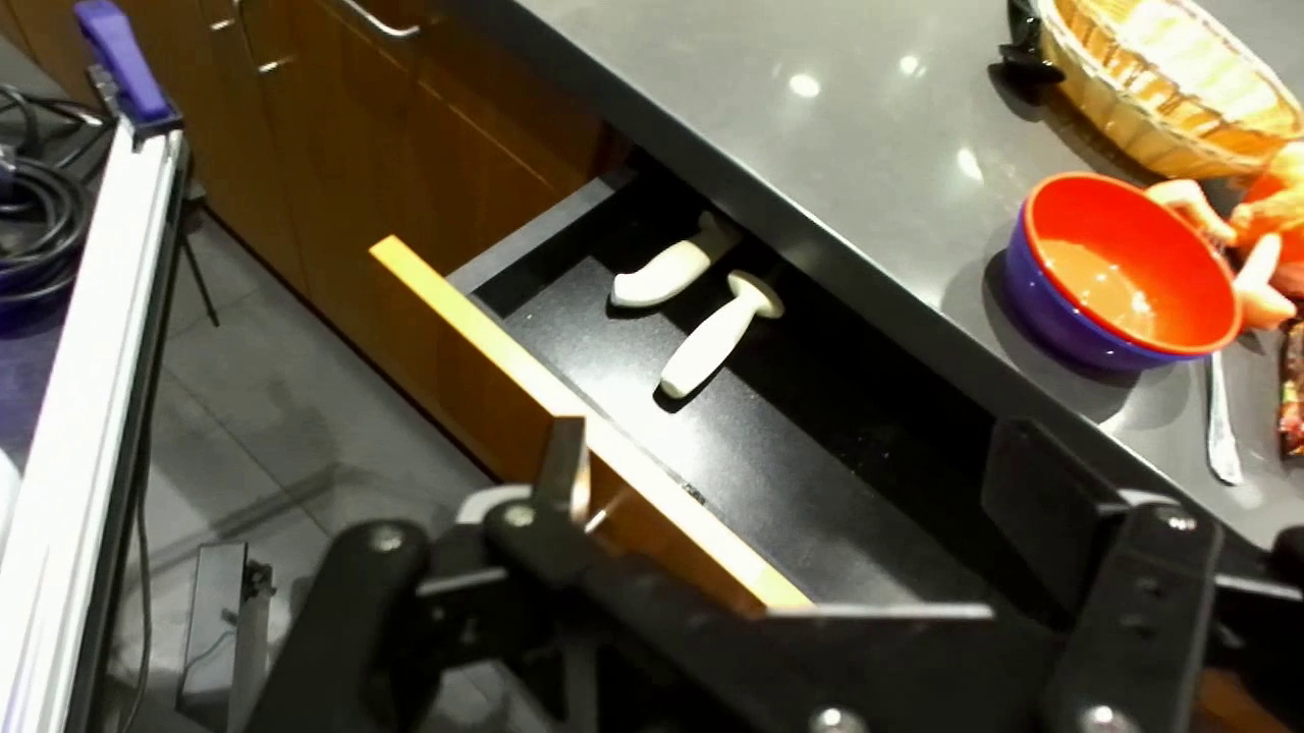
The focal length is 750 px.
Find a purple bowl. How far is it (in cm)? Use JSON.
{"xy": [1066, 329], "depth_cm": 43.7}
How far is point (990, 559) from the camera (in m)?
0.516
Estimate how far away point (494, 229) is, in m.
0.775
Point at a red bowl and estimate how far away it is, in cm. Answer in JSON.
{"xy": [1129, 263], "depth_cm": 49.9}
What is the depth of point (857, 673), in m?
0.084
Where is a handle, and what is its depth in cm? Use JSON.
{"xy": [708, 344], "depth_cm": 53.9}
